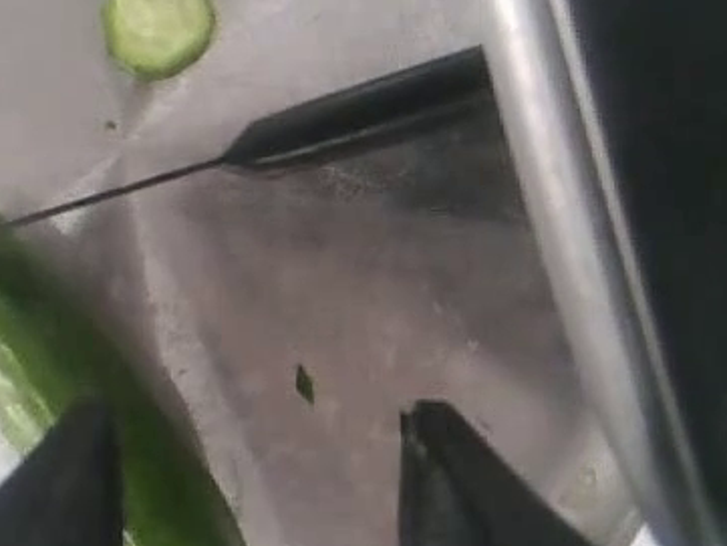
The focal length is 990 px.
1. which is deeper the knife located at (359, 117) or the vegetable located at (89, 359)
the knife
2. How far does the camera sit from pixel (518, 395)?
about 22.3 centimeters
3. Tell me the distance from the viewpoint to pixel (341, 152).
about 21.3 centimeters
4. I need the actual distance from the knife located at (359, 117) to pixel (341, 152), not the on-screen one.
about 0.8 centimeters
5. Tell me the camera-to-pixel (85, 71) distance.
about 19.7 centimeters
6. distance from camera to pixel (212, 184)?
about 20.4 centimeters
